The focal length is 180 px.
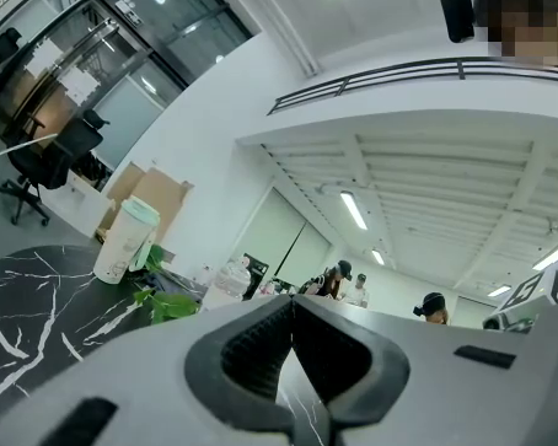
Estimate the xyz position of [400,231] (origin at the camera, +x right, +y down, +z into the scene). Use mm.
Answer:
(2485, 216, 3401)

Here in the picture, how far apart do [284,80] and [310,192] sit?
2.566 metres

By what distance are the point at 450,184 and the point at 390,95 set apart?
1392 mm

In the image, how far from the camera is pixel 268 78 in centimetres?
310.1

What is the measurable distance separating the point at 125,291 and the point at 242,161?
3237 mm

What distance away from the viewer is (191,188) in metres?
2.773

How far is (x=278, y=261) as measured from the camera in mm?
4726

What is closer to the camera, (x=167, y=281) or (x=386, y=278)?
(x=167, y=281)

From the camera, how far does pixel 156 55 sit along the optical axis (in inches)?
79.77

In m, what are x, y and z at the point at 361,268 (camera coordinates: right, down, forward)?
(2.766, 1.572, 5.866)

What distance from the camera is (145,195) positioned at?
7.609 ft

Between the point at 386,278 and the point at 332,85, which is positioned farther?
the point at 386,278

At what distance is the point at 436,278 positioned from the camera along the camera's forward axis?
4.057 m

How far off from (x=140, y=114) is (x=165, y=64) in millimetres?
962

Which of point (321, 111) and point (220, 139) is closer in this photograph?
point (321, 111)

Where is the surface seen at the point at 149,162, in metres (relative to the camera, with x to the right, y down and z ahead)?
(-1.917, -0.845, 2.357)

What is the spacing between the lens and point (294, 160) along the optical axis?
3.329m

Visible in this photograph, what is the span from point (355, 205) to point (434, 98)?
6.538ft

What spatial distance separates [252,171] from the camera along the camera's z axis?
11.375ft

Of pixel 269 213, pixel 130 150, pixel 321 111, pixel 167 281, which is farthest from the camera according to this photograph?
pixel 269 213

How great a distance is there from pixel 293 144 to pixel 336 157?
0.770 metres

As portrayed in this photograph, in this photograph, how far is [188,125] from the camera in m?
2.557

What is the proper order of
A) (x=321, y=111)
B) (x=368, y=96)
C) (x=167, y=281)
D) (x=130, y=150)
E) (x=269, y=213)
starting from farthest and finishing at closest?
1. (x=269, y=213)
2. (x=130, y=150)
3. (x=321, y=111)
4. (x=368, y=96)
5. (x=167, y=281)
